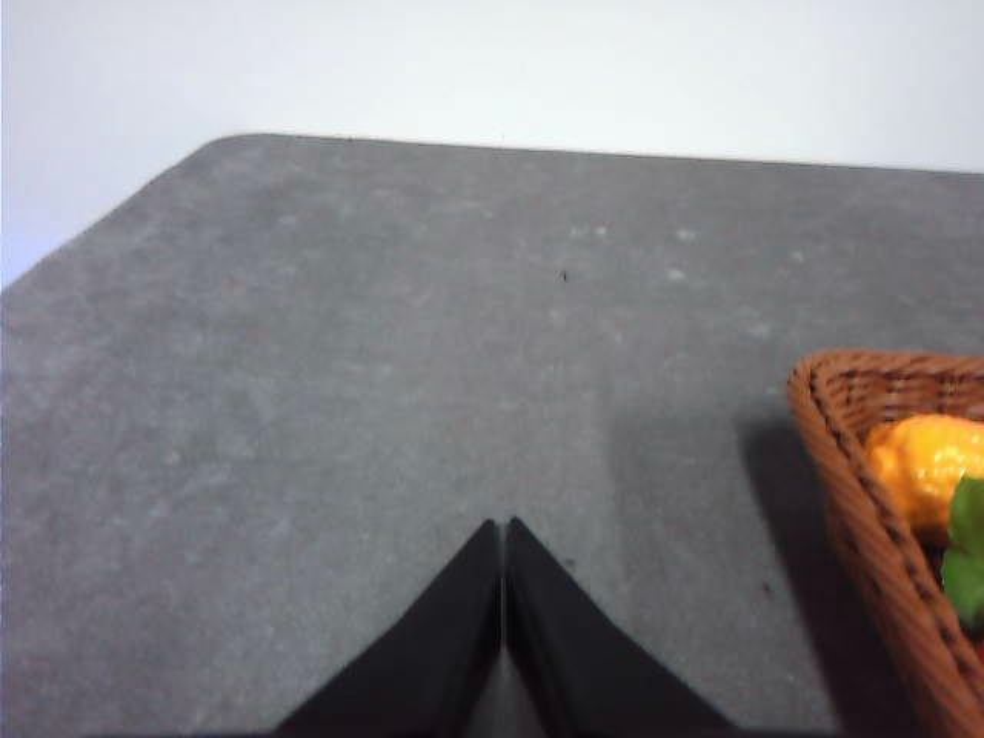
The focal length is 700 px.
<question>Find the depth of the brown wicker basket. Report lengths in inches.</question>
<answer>11.3</answer>
